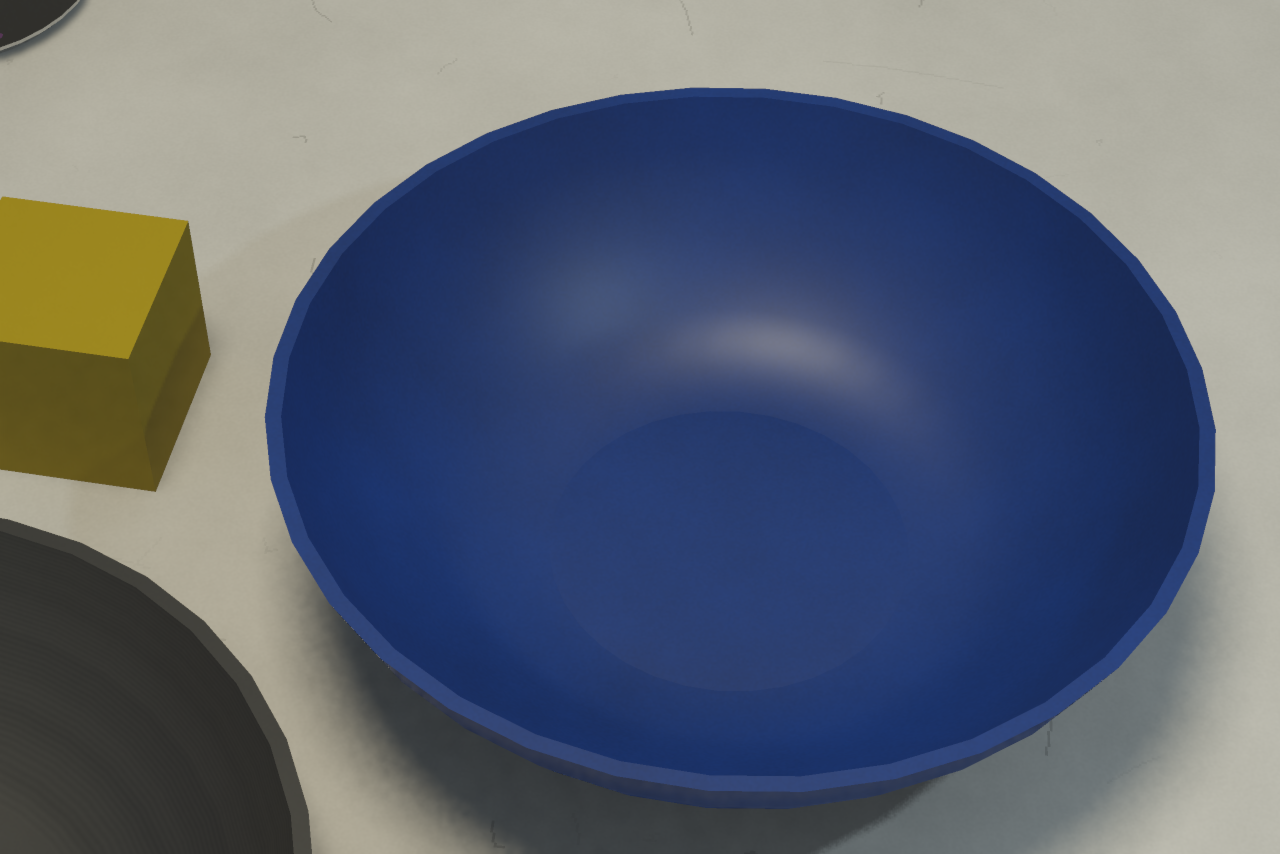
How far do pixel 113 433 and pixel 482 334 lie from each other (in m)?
0.078

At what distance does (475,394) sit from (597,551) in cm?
4.3

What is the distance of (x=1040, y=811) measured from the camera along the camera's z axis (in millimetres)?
436

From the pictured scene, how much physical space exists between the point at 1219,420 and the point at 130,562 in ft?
0.756

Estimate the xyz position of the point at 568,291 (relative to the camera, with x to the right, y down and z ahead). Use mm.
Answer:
(-15, -29, 499)

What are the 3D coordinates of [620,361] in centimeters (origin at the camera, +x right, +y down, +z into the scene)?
(-0.4, -1.4, 50.0)

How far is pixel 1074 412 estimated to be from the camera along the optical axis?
471 mm

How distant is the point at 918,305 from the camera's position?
497 mm

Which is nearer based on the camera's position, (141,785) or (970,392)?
(141,785)

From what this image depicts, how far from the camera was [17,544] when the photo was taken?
43.2 centimetres

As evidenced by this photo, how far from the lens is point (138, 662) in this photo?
0.425m

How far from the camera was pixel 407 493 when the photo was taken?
1.519 ft

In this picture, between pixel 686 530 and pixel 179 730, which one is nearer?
pixel 179 730

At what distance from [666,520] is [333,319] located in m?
0.078

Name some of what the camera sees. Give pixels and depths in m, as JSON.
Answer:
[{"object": "cube", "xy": [96, 341], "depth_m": 0.457}]

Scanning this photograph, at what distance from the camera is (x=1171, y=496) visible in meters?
0.435

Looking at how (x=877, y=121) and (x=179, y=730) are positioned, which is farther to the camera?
(x=877, y=121)

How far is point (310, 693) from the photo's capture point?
0.451m
